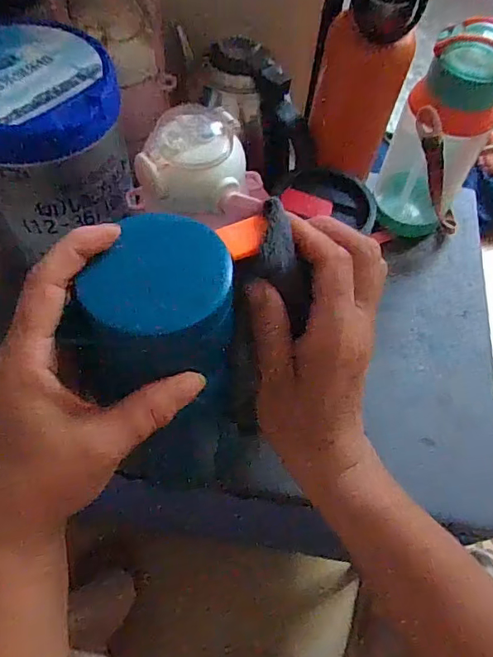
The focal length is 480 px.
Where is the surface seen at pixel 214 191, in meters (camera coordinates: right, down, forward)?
(-0.023, -0.101, 0.356)

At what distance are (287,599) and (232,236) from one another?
2.346ft

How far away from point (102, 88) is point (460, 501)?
0.426 meters

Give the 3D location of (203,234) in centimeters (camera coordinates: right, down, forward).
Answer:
(-2.2, -4.8, 24.5)

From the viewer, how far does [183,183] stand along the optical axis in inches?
13.88

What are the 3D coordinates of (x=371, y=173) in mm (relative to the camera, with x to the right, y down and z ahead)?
(135, -167, 522)

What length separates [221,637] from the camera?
2.422 ft

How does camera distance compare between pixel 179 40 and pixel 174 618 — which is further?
pixel 174 618

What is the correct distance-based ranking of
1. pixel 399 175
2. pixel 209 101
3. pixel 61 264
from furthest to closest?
pixel 399 175
pixel 209 101
pixel 61 264

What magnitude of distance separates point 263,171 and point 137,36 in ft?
0.513

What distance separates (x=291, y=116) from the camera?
0.444 meters

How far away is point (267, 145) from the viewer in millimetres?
465

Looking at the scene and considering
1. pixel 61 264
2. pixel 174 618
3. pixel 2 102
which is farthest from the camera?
pixel 174 618

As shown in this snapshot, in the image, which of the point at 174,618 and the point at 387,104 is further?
the point at 174,618

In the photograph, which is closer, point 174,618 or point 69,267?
point 69,267

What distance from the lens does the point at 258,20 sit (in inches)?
19.41

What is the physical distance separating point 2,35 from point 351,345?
0.351 metres

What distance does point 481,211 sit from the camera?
1229mm

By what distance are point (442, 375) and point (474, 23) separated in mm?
296

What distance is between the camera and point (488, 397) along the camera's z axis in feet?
1.446

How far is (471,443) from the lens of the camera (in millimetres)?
412

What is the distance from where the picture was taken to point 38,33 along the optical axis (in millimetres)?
369
